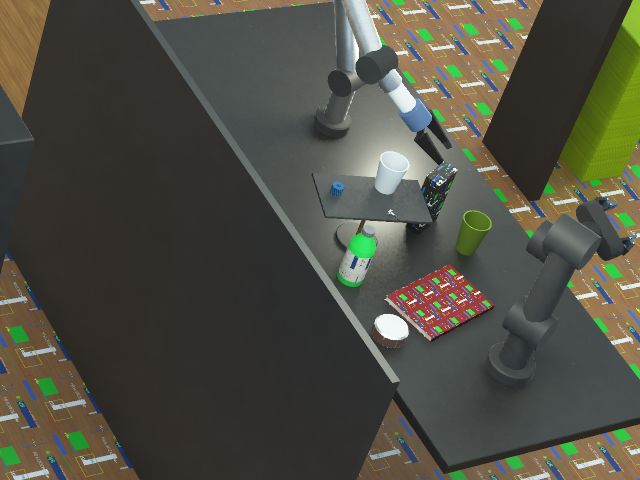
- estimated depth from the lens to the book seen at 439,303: 5.19 m
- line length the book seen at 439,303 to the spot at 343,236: 0.29 m
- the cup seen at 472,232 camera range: 5.31 m
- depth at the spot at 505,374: 5.05 m
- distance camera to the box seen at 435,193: 5.29 m
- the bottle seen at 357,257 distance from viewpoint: 5.11 m
